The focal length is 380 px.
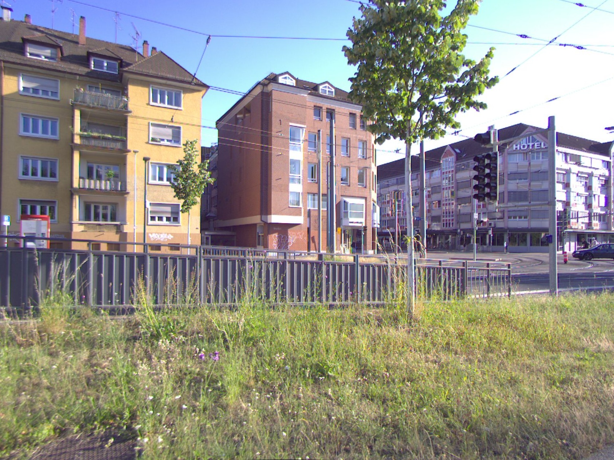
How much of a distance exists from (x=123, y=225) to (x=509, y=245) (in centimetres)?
5934

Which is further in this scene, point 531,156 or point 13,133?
point 531,156

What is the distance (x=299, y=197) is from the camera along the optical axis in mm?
39709

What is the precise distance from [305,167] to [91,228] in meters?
21.7

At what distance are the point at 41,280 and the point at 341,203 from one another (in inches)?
1569

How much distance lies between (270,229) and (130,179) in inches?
559

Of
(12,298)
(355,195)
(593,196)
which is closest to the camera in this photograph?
(12,298)

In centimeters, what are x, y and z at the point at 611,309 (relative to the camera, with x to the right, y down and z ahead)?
(579, 145, 747)

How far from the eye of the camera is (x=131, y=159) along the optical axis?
30931 mm

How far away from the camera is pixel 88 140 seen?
96.9 ft

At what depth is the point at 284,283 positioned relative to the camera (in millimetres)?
6188

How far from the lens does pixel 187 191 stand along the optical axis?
18293mm

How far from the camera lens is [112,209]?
37581 mm

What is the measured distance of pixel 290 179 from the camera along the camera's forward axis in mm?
40819

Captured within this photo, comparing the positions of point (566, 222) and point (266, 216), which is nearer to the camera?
point (266, 216)

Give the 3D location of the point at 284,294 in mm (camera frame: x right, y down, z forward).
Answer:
(-367, 1003, 6094)

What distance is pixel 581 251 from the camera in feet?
113

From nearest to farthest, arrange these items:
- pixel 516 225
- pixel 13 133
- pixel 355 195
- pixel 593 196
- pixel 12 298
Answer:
1. pixel 12 298
2. pixel 13 133
3. pixel 355 195
4. pixel 516 225
5. pixel 593 196

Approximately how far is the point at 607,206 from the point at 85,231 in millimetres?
83392

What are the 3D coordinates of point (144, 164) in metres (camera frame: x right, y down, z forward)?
(-13.79, -5.34, 31.39)

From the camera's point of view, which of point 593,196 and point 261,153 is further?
point 593,196

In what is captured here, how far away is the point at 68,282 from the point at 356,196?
41083 millimetres

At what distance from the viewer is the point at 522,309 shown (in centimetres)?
742
